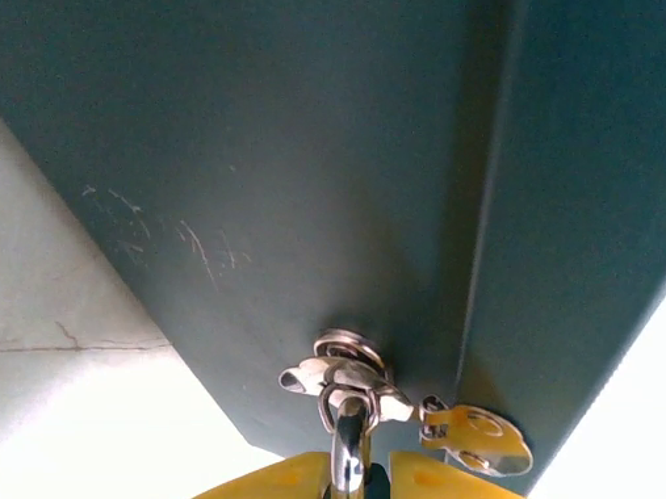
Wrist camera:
Prompt: Splitting the photo down the middle, which half would be wrong to throw away if the part of the little silver latch plate @ column 474, row 441 is needed, left or right?
Response: right

Prompt: If the little silver latch plate @ column 474, row 441 slid sideways at a constant speed, which way, right or left, would get it out of the photo sooner?
Response: right

